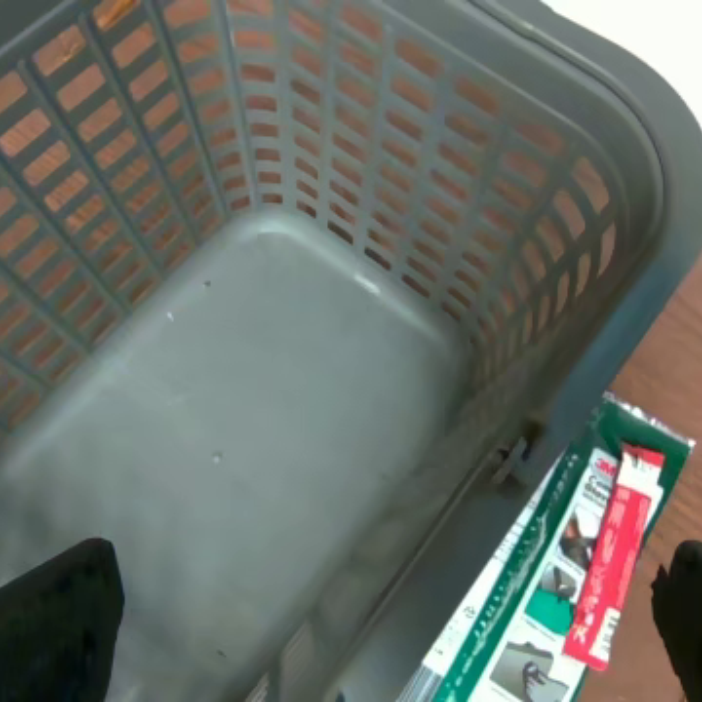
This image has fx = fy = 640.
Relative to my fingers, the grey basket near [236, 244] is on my left.
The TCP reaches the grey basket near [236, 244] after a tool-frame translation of 4.6 inches to the left, 2.7 inches down and 16.2 inches forward.
